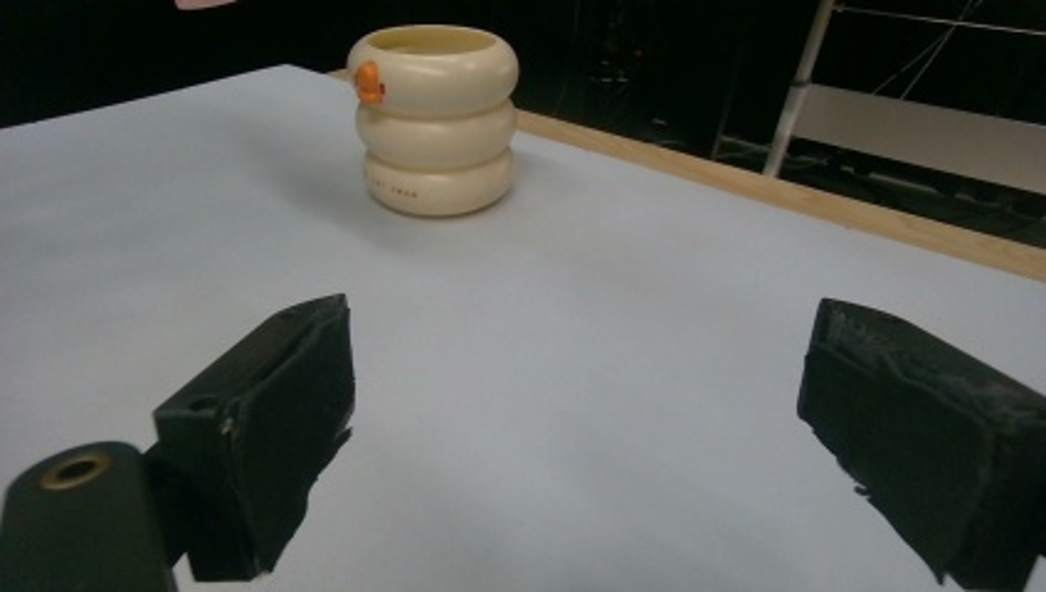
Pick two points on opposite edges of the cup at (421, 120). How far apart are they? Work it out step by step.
Actual size: about 9.6 cm
Edge pixels: (356, 120), (514, 120)
Size in the image = 514 - 356 = 158 px
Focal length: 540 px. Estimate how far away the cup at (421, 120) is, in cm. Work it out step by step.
Depth = focal length * actual size / size in the image = 540 * 9.6 / 158 = 32.8 cm
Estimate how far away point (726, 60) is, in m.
1.531
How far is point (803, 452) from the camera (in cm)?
21.1
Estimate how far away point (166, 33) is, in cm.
77.5
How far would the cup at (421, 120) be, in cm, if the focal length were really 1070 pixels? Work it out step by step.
Depth = focal length * actual size / size in the image = 1070 * 9.6 / 158 = 65.0 cm
